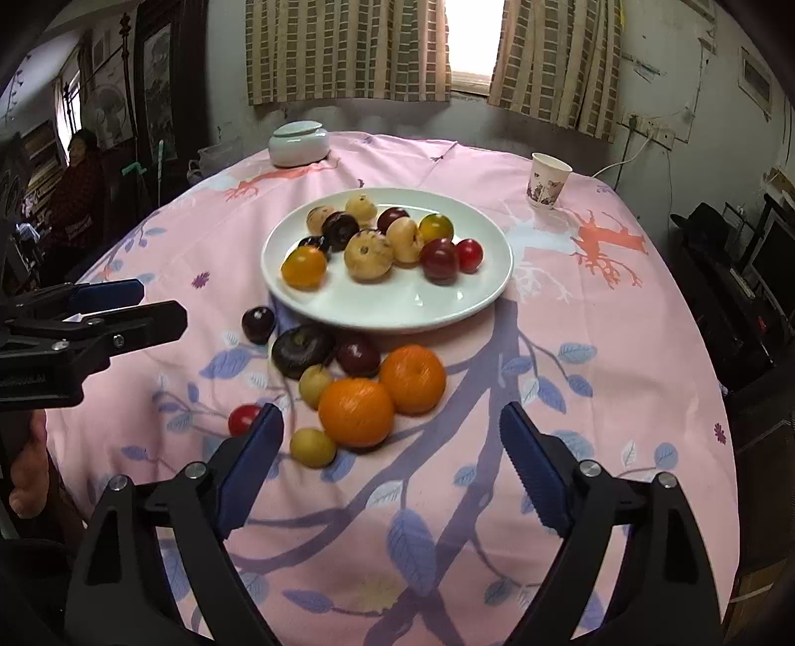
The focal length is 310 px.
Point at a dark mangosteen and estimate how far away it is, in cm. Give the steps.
Position in the image: (303, 351)
Edge pixels: (273, 364), (334, 334)
Span in the image = sqrt((334 - 273)**2 + (364 - 334)**2) = 68 px
True span ~ 5.1 cm
Depth = focal length * true span / span in the image = 310 * 5.1 / 68 = 23.2 cm
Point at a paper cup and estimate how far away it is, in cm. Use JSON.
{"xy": [548, 188], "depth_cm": 41.6}
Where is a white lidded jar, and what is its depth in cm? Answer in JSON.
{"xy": [299, 144], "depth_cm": 52.7}
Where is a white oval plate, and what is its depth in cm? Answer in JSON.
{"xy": [423, 303], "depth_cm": 27.3}
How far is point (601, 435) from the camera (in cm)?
18.2
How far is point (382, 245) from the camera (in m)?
0.272
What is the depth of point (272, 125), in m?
1.177
